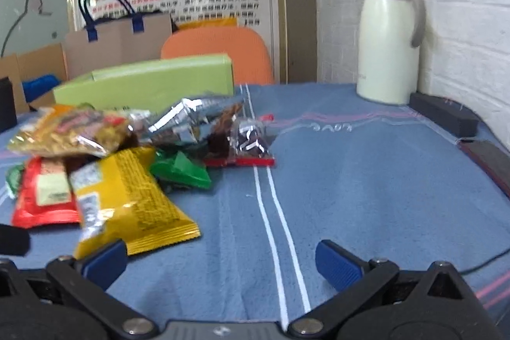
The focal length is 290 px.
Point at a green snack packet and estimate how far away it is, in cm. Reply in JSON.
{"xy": [177, 170], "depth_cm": 25.4}
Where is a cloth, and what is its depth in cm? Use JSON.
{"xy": [367, 176], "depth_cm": 26.4}
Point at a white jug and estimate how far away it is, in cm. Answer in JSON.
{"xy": [390, 24], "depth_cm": 42.1}
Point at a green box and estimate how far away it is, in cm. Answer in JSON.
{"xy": [151, 85], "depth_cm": 39.7}
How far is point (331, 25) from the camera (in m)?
0.944
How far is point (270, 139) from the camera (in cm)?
36.3
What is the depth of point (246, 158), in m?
0.298
